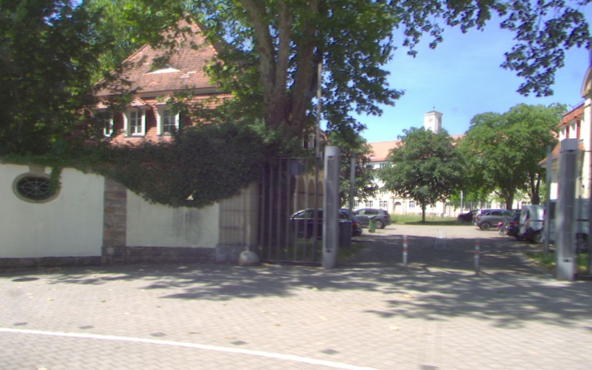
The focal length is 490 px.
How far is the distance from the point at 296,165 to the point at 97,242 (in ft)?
18.7

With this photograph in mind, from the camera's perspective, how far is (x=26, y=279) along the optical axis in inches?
417

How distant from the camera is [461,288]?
985 cm

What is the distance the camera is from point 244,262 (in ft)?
41.4

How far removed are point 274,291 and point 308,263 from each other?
12.9 feet

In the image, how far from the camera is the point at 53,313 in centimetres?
689

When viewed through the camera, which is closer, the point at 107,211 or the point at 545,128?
the point at 107,211

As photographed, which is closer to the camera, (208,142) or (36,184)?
(208,142)

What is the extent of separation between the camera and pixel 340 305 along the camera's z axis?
7.78 metres

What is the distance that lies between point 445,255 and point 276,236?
19.7ft

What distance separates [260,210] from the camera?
16.3m

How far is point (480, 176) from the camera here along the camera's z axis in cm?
5893

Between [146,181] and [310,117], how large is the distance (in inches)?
307

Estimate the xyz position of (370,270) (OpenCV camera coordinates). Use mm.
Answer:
(1853, 2079, 12421)

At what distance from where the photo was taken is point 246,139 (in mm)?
12879

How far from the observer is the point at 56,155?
13259 millimetres

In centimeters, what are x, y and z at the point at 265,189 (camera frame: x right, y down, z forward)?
(-86, 14, 1390)

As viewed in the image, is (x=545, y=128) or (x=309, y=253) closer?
(x=309, y=253)

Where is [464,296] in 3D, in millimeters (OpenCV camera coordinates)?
(3005, 1923, 8948)

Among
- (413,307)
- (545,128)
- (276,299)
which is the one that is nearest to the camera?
(413,307)

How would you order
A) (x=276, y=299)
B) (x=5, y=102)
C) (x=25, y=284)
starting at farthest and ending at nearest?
(x=5, y=102)
(x=25, y=284)
(x=276, y=299)

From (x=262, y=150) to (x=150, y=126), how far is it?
15.4 metres

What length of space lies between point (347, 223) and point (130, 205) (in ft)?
26.5
